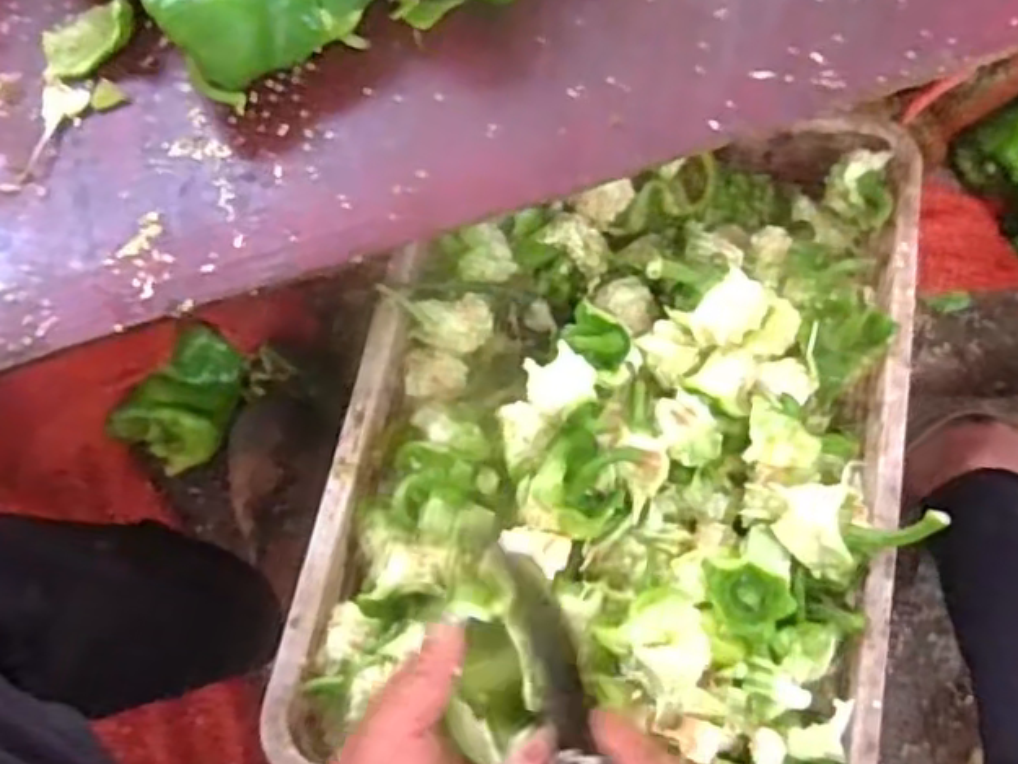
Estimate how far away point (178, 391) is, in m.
0.89
